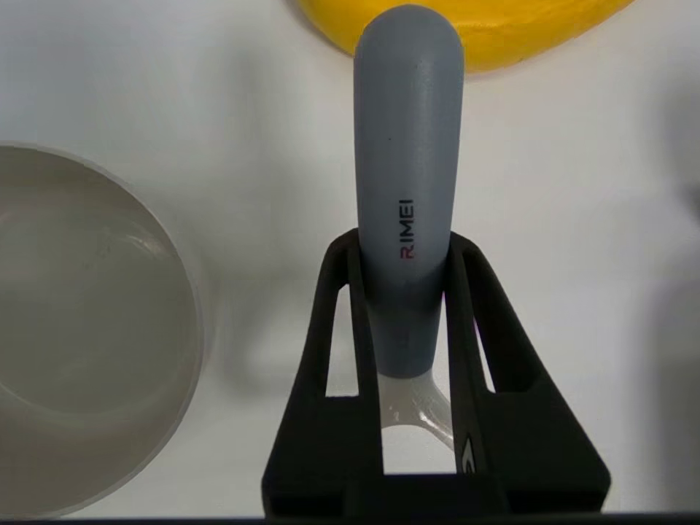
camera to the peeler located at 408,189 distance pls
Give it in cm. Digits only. 9.7
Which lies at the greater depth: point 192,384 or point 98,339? point 98,339
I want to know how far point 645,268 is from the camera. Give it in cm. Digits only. 22.4
